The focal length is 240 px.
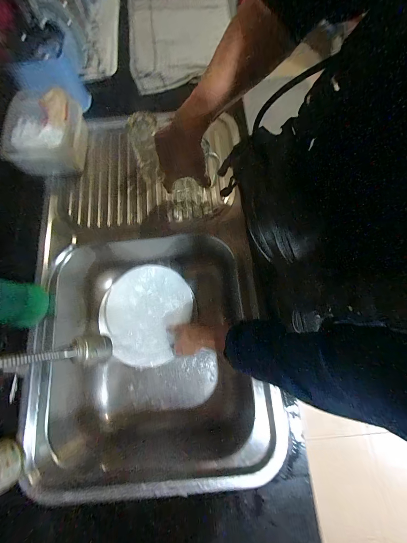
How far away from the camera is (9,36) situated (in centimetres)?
55.2

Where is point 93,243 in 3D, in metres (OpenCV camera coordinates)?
(-0.271, -0.068, 0.599)

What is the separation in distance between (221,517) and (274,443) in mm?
141

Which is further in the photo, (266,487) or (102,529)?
(266,487)

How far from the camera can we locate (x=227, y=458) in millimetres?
448

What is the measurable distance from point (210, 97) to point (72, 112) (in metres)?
0.432

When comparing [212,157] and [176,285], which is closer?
[212,157]

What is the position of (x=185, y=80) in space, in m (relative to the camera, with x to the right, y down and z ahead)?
(-0.051, -0.549, 0.699)

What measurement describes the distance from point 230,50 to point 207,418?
2.074 ft

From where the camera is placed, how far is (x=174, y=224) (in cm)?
58.9

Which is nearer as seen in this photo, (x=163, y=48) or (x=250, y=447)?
(x=250, y=447)

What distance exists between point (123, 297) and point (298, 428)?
51.2 centimetres

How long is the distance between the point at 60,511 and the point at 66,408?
215mm

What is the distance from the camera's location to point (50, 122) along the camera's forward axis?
563 millimetres

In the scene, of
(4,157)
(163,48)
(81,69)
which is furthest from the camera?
(163,48)

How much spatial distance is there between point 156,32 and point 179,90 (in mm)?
208

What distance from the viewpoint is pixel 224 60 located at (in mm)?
323

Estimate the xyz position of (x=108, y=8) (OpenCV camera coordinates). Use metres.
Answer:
(-0.309, -0.850, 0.789)

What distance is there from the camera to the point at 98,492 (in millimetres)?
416

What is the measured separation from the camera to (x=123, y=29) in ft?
2.532

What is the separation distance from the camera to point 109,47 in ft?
2.224

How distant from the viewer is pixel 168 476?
0.433m

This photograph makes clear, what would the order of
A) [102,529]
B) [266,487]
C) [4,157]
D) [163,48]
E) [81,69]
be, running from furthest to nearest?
1. [163,48]
2. [81,69]
3. [4,157]
4. [266,487]
5. [102,529]
